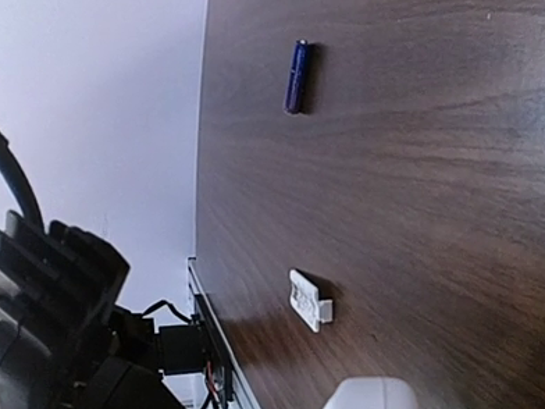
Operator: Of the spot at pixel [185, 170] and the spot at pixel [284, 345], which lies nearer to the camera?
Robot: spot at pixel [284, 345]
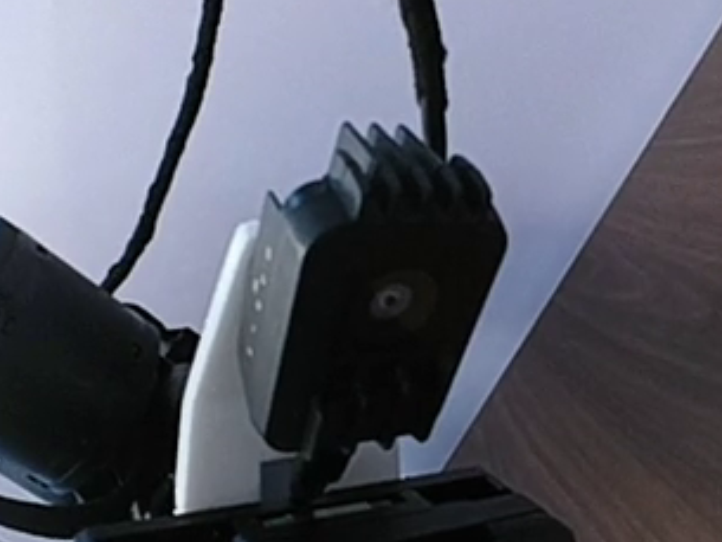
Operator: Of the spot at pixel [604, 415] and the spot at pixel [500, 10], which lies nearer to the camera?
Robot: spot at pixel [604, 415]
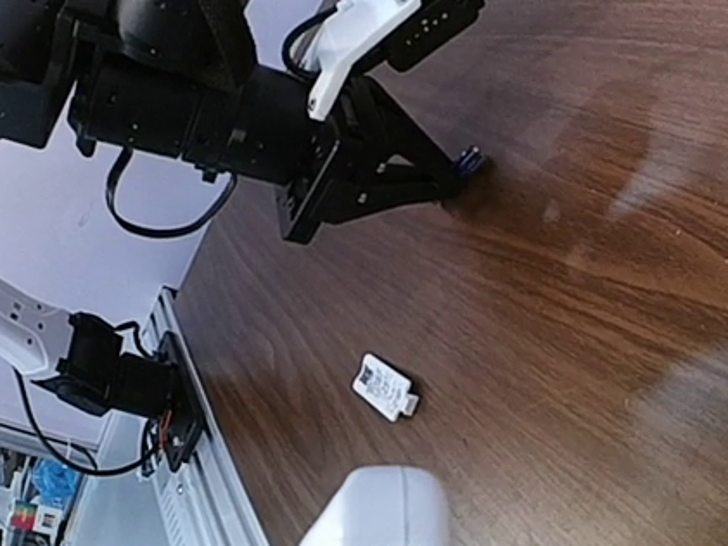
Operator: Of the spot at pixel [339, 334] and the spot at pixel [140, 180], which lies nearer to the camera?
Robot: spot at pixel [339, 334]
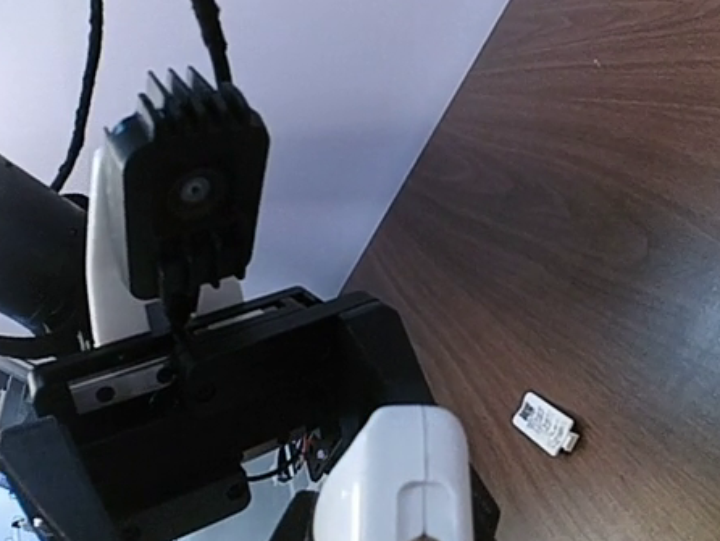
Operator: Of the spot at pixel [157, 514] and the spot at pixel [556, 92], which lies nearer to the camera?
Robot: spot at pixel [157, 514]
